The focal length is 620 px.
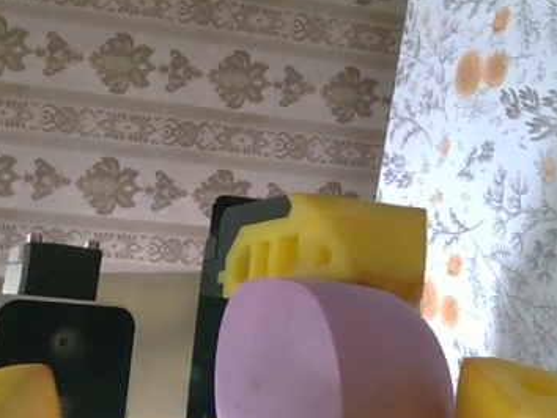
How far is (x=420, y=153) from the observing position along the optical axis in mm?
600

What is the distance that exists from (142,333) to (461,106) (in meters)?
0.413

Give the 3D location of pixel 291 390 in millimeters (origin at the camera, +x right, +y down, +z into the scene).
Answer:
(2, 31, 107)

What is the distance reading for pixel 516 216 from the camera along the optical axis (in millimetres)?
453

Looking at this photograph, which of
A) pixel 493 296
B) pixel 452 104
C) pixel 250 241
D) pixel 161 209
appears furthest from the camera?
pixel 161 209

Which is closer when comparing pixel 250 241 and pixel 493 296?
pixel 250 241

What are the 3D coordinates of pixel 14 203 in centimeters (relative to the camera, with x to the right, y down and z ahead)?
(-29.7, -0.6, 68.0)

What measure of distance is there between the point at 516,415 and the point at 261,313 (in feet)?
0.174

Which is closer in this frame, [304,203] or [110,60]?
[304,203]

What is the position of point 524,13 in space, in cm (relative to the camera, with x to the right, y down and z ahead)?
(18.4, -14.6, 45.5)

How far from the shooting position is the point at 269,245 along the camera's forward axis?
0.512 feet

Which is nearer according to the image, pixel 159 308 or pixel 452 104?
pixel 159 308

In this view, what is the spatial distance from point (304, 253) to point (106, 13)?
596 millimetres

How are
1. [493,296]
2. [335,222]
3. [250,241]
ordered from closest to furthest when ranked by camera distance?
[335,222] → [250,241] → [493,296]

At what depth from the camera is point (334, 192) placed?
0.767 metres

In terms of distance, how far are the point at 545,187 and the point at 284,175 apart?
0.367 meters

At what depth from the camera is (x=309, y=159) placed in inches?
29.47

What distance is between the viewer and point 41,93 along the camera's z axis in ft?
2.160

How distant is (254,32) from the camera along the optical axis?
0.698 metres

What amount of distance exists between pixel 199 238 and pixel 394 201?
238 mm

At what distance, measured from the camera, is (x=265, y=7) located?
694 mm

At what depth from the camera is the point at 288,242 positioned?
0.148 m

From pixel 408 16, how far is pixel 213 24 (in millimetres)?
216
